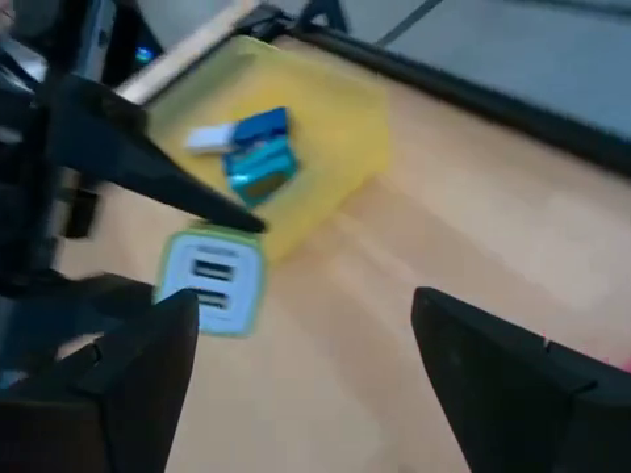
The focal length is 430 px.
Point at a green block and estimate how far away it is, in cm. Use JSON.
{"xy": [213, 281], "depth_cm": 14.9}
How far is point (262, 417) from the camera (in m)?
0.310
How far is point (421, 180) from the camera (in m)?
0.369
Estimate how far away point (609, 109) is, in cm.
125.6
